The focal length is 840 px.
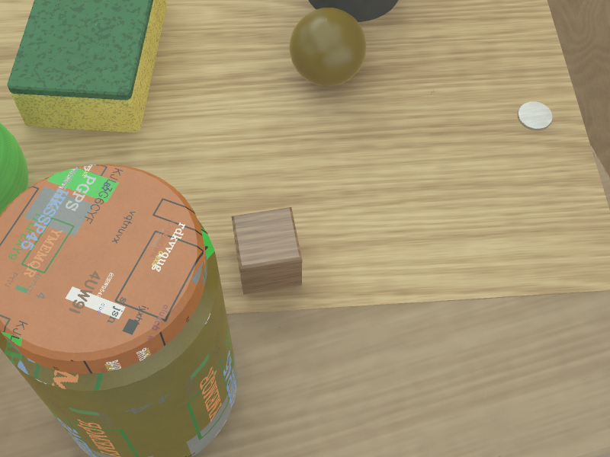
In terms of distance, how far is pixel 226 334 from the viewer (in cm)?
33.1

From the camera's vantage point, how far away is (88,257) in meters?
0.28

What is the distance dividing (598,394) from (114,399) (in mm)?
227

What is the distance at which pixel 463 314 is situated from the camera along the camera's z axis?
0.41 metres

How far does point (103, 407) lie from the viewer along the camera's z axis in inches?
11.41

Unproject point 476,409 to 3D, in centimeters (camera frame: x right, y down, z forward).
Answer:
(7.9, 8.3, 38.6)

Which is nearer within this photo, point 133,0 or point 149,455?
point 149,455

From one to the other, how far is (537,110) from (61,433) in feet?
0.99

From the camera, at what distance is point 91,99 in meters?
0.44

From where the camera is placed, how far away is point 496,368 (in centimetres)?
39.6

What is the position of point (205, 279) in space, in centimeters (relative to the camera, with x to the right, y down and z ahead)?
(-3.4, 1.8, 28.7)

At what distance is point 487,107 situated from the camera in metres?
0.47

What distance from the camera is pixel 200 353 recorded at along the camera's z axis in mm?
296

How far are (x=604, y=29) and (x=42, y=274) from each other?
0.66 m

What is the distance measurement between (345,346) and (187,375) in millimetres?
119

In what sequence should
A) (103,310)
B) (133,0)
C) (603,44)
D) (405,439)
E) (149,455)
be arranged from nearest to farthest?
(103,310) < (149,455) < (405,439) < (133,0) < (603,44)

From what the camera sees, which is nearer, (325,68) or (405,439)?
(405,439)
